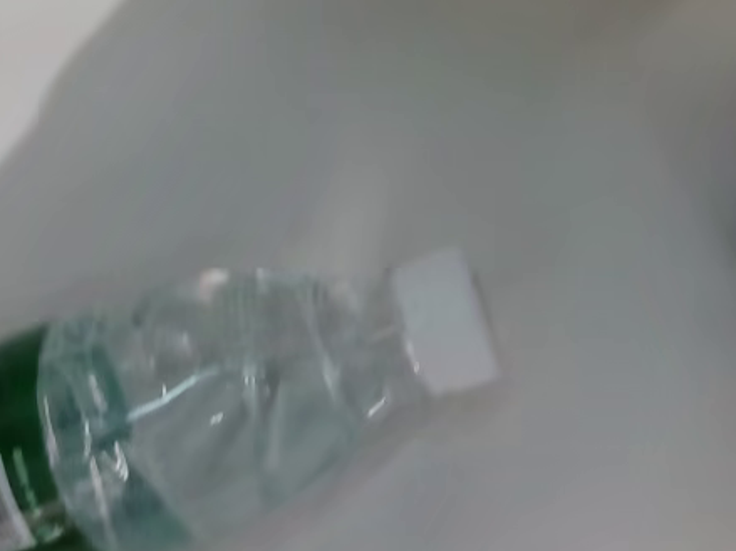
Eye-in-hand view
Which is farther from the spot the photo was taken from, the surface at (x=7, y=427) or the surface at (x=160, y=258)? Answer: surface at (x=160, y=258)
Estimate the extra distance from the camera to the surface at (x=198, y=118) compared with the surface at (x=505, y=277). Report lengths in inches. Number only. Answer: 1.7
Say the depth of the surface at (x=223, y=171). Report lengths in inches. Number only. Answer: 11.9
